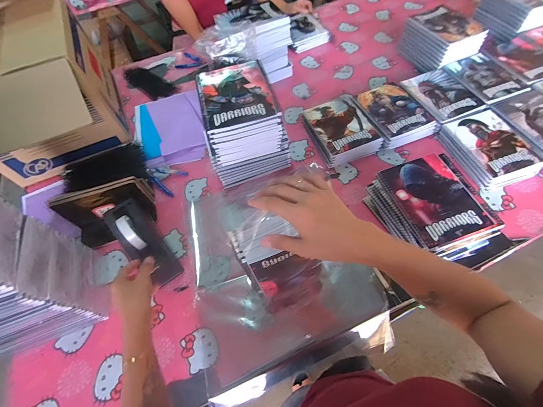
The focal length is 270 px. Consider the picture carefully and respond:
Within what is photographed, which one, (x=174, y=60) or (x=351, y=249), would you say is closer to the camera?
(x=351, y=249)

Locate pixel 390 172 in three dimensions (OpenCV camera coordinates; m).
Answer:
(0.271, -0.070, 0.610)

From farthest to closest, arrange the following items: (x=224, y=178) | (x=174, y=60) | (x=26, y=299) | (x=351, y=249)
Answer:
1. (x=174, y=60)
2. (x=224, y=178)
3. (x=26, y=299)
4. (x=351, y=249)

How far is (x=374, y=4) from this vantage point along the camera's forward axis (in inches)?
49.17

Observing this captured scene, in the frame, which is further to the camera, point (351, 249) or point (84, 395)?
point (84, 395)

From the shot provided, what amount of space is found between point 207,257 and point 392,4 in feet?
4.523

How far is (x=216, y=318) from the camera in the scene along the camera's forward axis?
587mm

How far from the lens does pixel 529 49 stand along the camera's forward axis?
0.918 meters

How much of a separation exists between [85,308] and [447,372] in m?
1.500

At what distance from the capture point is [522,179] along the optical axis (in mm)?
661

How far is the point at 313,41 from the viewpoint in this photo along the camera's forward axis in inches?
42.42

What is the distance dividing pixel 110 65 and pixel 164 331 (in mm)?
2162

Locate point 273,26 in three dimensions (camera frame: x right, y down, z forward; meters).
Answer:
(0.010, -0.559, 0.878)

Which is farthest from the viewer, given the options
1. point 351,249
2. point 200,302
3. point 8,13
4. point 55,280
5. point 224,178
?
point 8,13

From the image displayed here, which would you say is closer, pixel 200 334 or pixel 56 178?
pixel 200 334

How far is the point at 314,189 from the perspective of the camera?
34.6 cm

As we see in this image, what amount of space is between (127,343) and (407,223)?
0.545 meters

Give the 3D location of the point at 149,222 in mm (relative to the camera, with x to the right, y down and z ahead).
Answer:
(-289, 47, 663)

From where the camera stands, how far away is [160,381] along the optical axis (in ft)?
1.314

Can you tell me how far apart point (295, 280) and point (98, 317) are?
0.438 m

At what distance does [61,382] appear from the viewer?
0.562 metres

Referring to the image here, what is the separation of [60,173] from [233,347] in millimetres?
768

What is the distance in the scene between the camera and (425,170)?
59.6 cm
